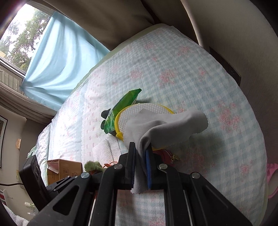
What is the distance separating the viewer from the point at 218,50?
0.317 metres

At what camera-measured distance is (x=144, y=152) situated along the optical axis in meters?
0.104

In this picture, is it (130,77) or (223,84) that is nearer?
(223,84)

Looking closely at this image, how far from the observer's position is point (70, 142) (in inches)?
18.91

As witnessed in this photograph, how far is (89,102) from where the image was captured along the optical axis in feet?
1.484

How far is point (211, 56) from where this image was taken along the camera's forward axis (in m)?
0.181

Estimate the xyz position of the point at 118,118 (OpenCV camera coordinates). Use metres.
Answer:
(-0.037, 0.000, 0.183)

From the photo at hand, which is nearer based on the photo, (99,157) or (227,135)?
(227,135)

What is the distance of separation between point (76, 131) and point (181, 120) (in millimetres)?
498

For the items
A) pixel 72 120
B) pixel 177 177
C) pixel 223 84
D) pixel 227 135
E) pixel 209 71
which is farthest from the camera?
pixel 72 120

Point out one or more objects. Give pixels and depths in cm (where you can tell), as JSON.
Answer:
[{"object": "blue curtain", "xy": [57, 57], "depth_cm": 64.9}, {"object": "beige headboard", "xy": [121, 20]}, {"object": "grey cloth", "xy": [170, 128], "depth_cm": 11.7}]

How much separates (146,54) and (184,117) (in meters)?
0.310

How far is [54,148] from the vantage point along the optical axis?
68.3cm

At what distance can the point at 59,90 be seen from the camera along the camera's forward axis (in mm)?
1007

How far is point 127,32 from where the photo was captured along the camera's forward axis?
1.571ft

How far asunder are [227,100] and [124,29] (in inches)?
24.82

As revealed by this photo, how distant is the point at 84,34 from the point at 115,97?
73.9 cm

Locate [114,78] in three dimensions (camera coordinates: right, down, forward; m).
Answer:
(-0.100, -0.162, 0.393)
